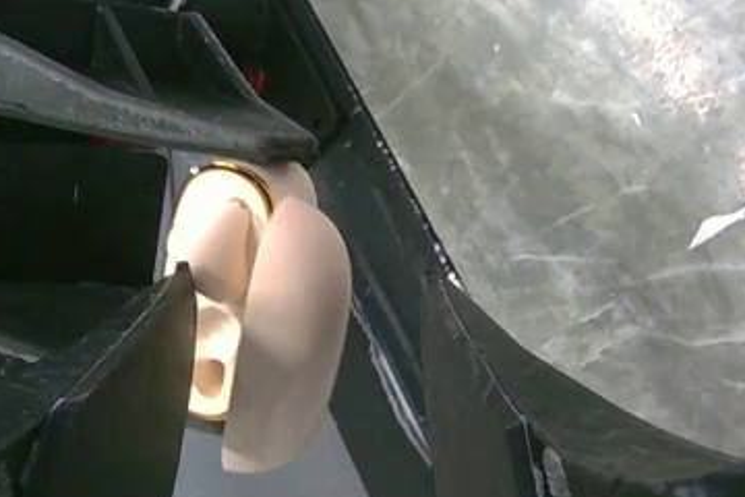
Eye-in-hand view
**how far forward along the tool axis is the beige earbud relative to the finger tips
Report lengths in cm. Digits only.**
0.5

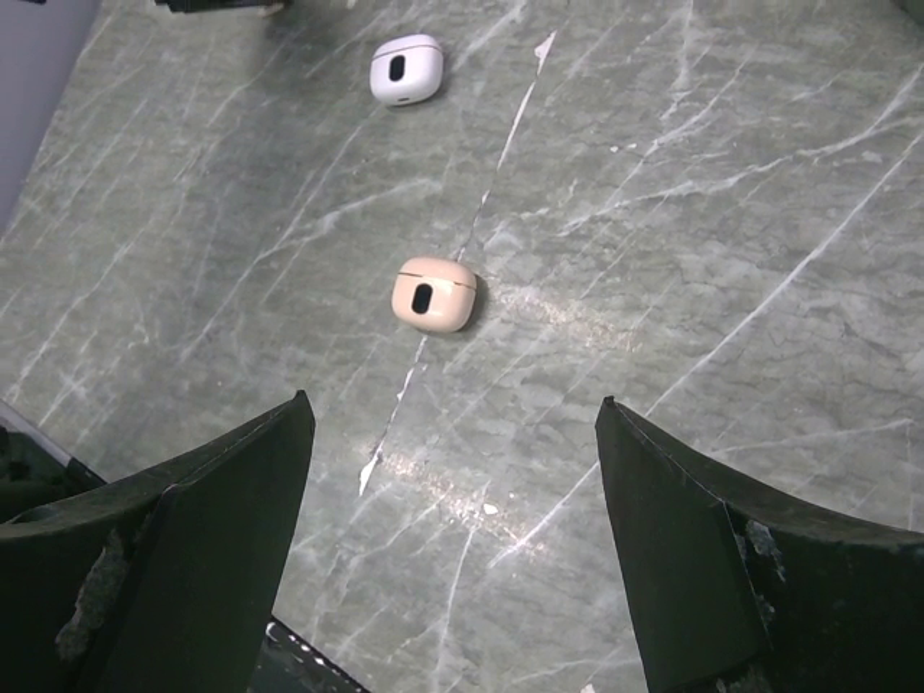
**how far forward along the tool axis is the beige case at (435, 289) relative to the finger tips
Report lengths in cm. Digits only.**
16.3

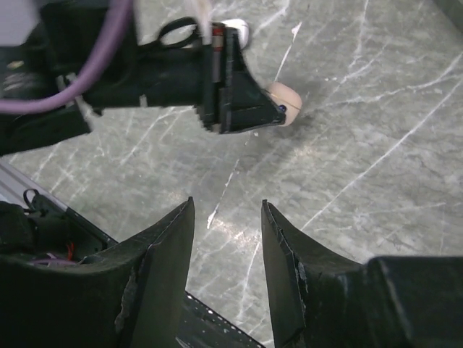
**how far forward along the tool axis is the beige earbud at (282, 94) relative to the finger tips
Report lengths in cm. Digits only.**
19.6

